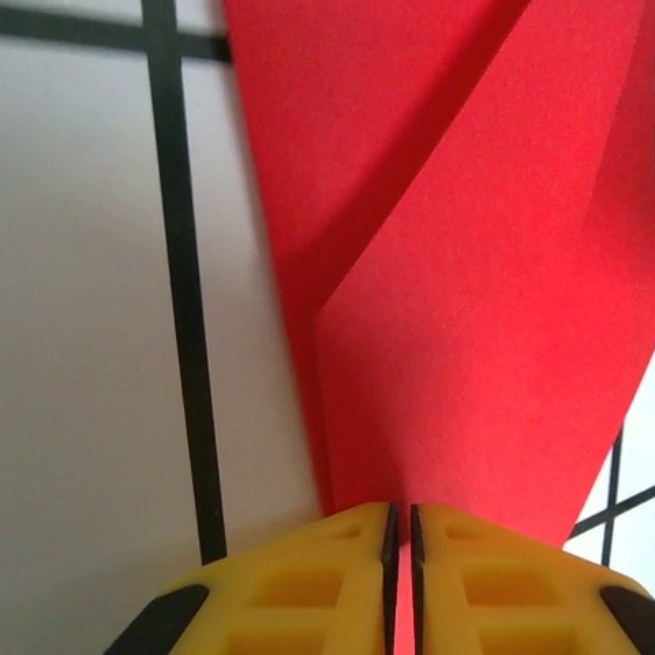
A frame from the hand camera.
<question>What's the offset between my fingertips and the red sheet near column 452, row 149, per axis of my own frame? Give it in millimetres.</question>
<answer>Looks like 7 mm to the right, 60 mm up and 19 mm forward.</answer>
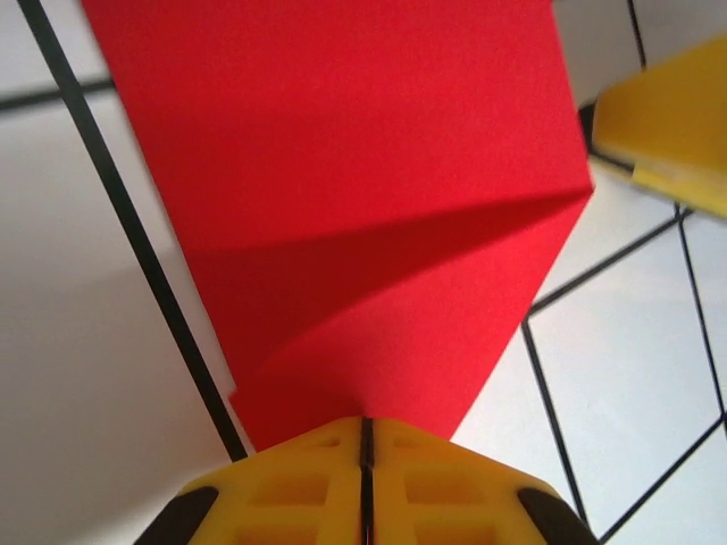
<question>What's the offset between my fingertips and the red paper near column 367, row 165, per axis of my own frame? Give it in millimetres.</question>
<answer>Looks like 0 mm to the left, 45 mm up and 53 mm forward.</answer>
